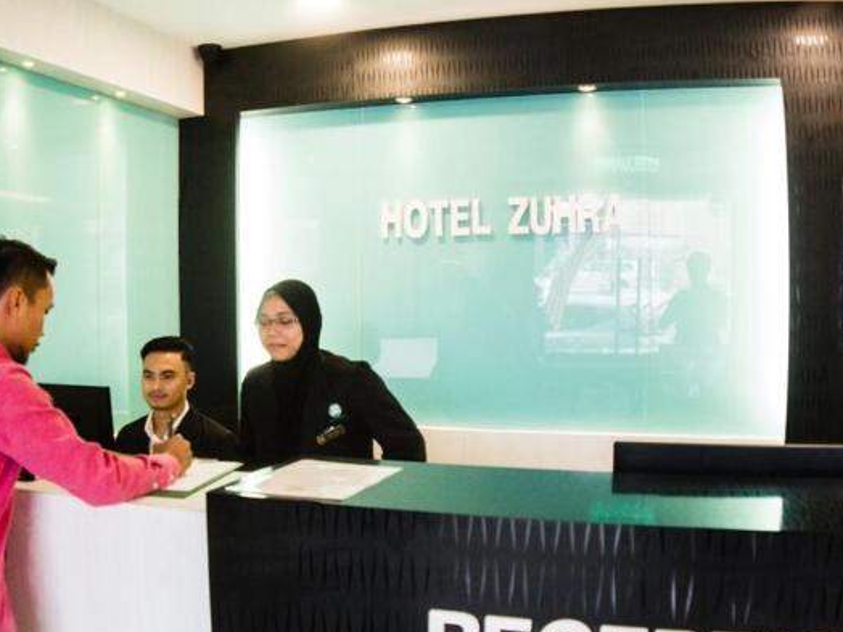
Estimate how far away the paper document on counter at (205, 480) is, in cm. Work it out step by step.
Edge pixels: (162, 495), (240, 462)
True size ≈ 22.1 cm
Apparent size = √((240 − 162)² + (495 − 462)²) = 85 px
Focal length ≈ 780 px
Depth = focal length × true size ÷ apparent size = 780 × 22.1 ÷ 85 = 202.8 cm
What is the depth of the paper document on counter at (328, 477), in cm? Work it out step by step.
Edge pixels: (236, 489), (399, 467)
True size ≈ 37.4 cm
Apparent size = √((399 − 236)² + (489 − 467)²) = 164 px
Depth = focal length × true size ÷ apparent size = 780 × 37.4 ÷ 164 = 177.9 cm
